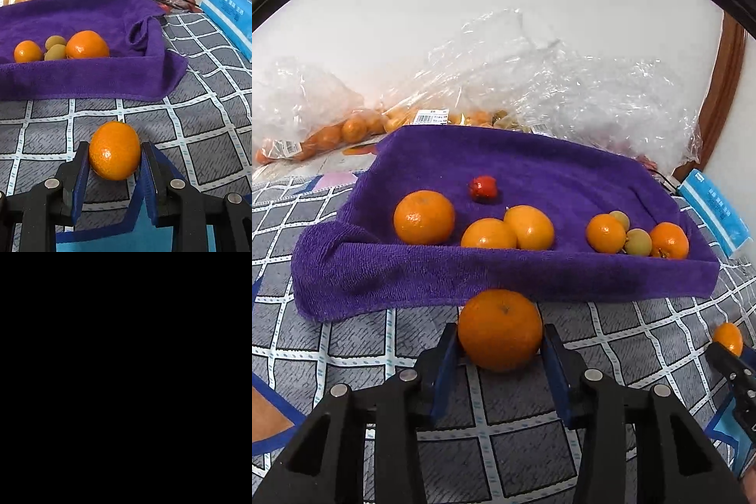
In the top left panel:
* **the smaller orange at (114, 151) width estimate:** 3.0 cm
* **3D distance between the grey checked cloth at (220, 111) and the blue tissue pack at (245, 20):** 14.9 cm
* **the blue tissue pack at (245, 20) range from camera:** 19.6 cm
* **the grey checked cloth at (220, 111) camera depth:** 14.7 cm
